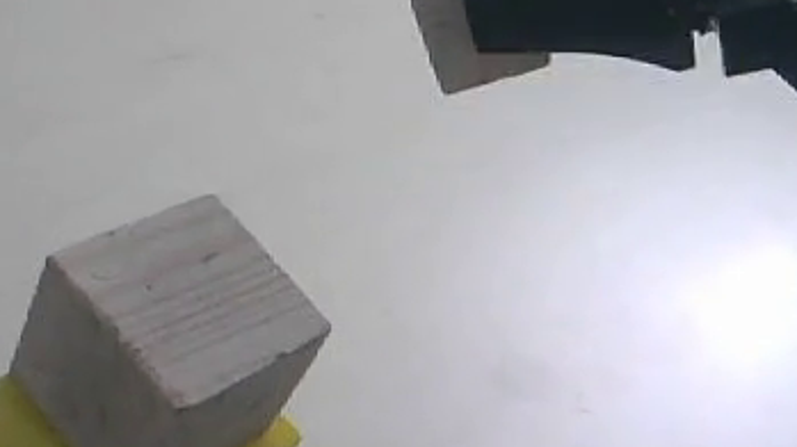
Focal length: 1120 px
The top cube at pixel (172, 340) measures 0.07 meters across.
The top cube at pixel (172, 340) is at a depth of 0.25 meters.
